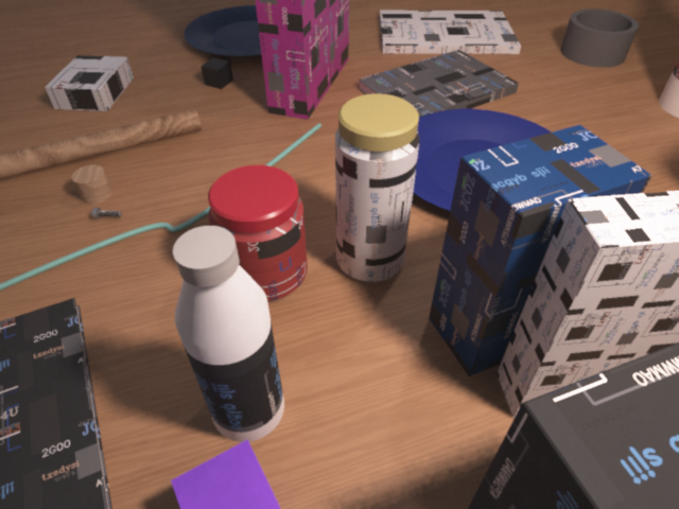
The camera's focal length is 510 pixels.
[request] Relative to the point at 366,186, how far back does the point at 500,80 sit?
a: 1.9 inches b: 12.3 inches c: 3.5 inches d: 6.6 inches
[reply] b: 12.3 inches
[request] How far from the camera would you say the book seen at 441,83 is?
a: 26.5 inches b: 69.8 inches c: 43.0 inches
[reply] a: 26.5 inches
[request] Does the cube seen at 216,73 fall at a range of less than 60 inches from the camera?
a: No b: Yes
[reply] b: Yes
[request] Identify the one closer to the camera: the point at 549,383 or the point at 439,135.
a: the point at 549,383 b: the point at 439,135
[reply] a: the point at 549,383
